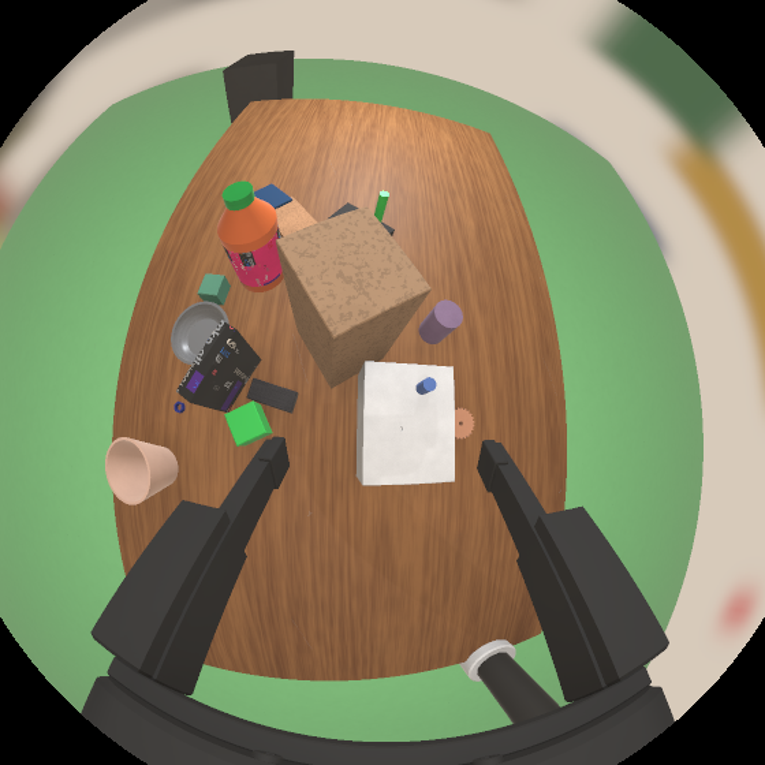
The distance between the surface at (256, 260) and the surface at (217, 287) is 7.2 cm.
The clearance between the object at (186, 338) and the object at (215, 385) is 2.5 cm.
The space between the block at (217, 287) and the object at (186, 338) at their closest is 0.6 cm.
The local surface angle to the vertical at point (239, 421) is 90°.
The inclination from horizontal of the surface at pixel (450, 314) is 0°.
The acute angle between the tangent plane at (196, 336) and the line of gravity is 89°.
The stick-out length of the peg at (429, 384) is 2.3 cm.
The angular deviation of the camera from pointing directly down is 15°.
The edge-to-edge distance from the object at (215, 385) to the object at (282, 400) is 0.8 cm.
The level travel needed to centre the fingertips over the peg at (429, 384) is 8.5 cm.
